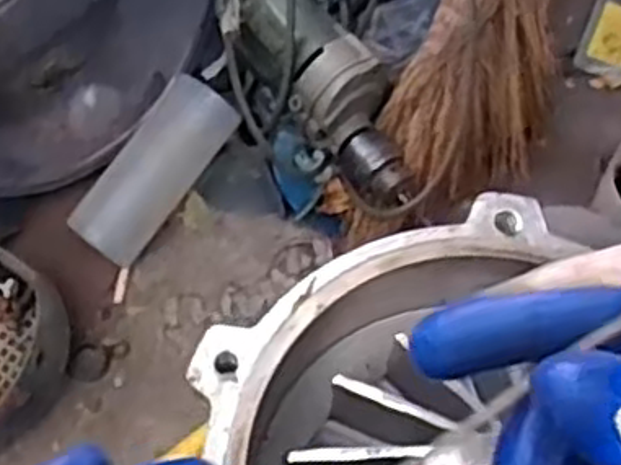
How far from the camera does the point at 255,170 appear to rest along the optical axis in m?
0.90

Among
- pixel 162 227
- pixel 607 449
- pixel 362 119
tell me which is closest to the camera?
pixel 607 449

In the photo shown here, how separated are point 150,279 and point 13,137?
173 mm

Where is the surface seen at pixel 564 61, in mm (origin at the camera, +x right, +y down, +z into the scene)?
(243, -165, 984)

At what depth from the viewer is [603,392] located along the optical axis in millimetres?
230

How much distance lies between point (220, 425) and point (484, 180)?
56.1cm

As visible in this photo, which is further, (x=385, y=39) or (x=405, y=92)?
(x=385, y=39)

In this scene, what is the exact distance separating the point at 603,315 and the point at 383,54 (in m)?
0.68

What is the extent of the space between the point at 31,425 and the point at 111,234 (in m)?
0.17

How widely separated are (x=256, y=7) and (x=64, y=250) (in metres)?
0.27

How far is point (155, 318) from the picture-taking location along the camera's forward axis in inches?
33.78

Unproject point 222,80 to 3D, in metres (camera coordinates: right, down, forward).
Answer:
(-0.074, -0.127, 0.837)

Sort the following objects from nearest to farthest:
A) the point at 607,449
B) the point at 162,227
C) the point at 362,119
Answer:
1. the point at 607,449
2. the point at 362,119
3. the point at 162,227

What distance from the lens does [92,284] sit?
34.16 inches

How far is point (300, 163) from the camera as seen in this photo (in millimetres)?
871

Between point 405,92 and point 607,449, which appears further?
point 405,92

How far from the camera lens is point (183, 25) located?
2.886ft

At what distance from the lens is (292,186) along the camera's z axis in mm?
875

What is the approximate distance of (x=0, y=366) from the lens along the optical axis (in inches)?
32.50

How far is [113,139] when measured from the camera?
0.89m

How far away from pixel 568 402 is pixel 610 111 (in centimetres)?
79.0

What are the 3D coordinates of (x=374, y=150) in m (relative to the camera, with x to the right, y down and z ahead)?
(0.050, -0.065, 0.811)

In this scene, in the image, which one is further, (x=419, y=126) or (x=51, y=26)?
(x=51, y=26)
